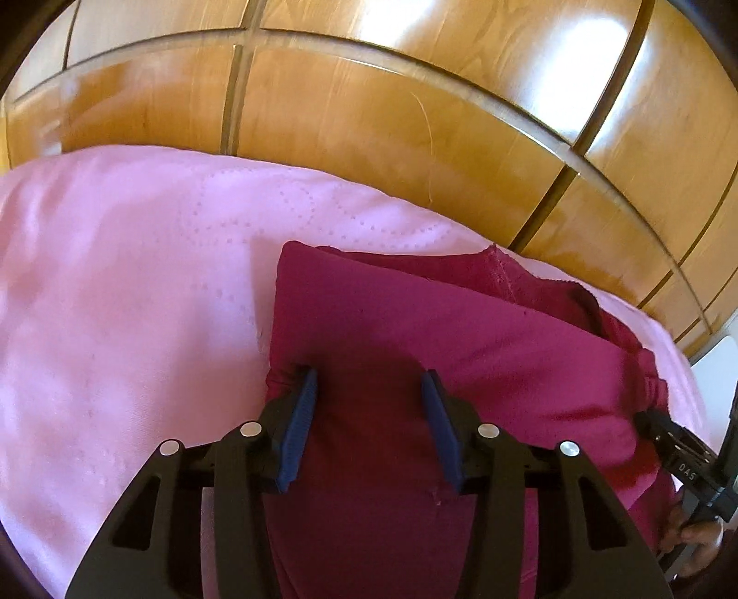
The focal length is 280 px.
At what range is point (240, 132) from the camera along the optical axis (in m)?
0.257

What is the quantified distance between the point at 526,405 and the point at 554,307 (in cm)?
11.9

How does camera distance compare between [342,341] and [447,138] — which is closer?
[342,341]

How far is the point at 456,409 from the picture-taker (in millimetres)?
91

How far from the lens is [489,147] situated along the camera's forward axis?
0.858ft

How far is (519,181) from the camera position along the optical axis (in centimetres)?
28.6

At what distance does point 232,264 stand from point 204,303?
0.031 meters

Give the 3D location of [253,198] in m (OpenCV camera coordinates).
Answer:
(-0.085, -0.081, 0.192)

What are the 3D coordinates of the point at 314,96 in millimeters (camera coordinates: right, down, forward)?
(-55, -215, 233)

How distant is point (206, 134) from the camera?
0.830 feet

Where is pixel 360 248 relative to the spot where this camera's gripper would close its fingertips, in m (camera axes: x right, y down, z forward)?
(-0.005, -0.074, 0.060)

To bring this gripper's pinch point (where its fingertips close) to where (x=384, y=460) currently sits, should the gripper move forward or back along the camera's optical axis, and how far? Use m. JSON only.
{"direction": "back", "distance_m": 0.026}

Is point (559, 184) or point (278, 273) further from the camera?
point (559, 184)

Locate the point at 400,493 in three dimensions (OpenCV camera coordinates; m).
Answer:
(0.013, 0.077, 0.099)

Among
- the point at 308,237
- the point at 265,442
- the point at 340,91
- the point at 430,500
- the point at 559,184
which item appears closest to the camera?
the point at 265,442

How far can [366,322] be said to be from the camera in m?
0.131

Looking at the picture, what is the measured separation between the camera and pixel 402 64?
8.06 inches

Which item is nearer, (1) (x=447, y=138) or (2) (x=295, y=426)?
(2) (x=295, y=426)

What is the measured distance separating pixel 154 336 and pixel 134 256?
0.205ft

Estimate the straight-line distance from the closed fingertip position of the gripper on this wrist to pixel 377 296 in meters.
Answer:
0.040

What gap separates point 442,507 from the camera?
0.319 ft

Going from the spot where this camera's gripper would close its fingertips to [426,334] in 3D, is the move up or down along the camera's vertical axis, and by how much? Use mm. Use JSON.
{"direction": "up", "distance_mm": 21}

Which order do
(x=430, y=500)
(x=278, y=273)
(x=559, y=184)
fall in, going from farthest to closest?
(x=559, y=184) > (x=278, y=273) > (x=430, y=500)

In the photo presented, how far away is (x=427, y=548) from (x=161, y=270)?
191 mm

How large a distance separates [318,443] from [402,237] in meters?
0.158

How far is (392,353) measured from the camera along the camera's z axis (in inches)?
4.99

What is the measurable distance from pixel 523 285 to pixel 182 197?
271 millimetres
